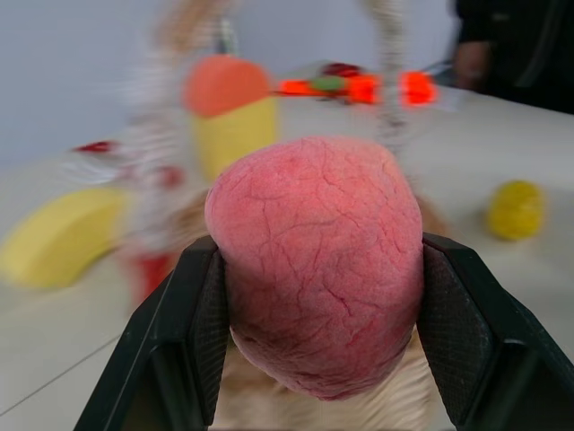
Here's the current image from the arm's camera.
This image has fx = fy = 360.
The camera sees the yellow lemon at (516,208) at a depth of thirty-three centimetres.
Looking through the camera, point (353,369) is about eight centimetres away.
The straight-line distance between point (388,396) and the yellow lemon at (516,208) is twenty-four centimetres.
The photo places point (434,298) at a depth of eight centimetres.
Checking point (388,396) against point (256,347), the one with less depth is point (256,347).
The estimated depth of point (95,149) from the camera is fifty-four centimetres.
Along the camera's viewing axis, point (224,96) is forty centimetres out.
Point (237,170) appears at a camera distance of nine centimetres.
